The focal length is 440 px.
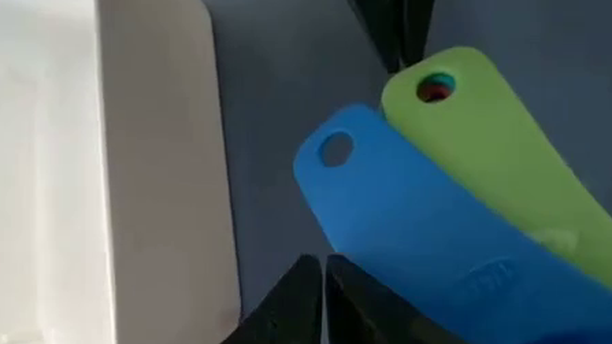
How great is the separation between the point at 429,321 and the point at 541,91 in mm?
124

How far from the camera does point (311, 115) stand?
0.193 metres

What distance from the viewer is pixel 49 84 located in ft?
0.804

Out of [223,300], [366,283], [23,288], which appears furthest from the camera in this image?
[23,288]

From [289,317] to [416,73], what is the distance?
0.075 m

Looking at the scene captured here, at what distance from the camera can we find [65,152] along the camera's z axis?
23.8cm

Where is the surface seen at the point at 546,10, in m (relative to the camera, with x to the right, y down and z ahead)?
(0.087, -0.058, 0.168)

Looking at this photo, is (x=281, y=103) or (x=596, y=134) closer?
(x=596, y=134)

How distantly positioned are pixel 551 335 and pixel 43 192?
0.246 metres

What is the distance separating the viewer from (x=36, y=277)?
225mm

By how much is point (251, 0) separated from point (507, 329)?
0.182 meters

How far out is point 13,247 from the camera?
21.8 cm

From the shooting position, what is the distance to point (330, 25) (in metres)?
0.197

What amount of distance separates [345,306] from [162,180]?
90 mm

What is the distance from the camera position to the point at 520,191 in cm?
9.6

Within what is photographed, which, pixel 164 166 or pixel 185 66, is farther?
pixel 185 66

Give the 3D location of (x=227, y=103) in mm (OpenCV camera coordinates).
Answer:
(-37, -32, 209)

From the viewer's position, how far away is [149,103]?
0.151 meters

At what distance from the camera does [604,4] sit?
161 millimetres

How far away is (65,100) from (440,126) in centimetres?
21.7

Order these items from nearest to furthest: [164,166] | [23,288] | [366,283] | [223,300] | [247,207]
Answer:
[366,283] < [164,166] < [223,300] < [247,207] < [23,288]

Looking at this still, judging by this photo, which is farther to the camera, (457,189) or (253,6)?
(253,6)

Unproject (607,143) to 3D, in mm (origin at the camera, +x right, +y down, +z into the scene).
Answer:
(100, -9, 153)
